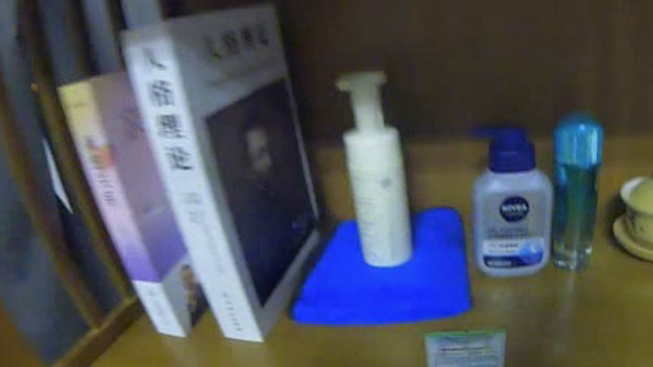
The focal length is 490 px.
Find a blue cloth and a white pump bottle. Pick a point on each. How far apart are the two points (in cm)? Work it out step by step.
Blue cloth: pixel (356, 291), depth ≈ 36.6 cm
White pump bottle: pixel (376, 165), depth ≈ 36.6 cm
Offset in the image plane ≈ 11.1 cm
Depth offset = 36.6 - 36.6 = 0.0 cm
Distance = √(offset in the image plane² + depth offset²) = √(11.1² + 0.0²) = 11.1 cm
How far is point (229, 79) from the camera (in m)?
0.320
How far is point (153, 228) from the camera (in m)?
0.339
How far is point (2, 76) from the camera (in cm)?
27.0
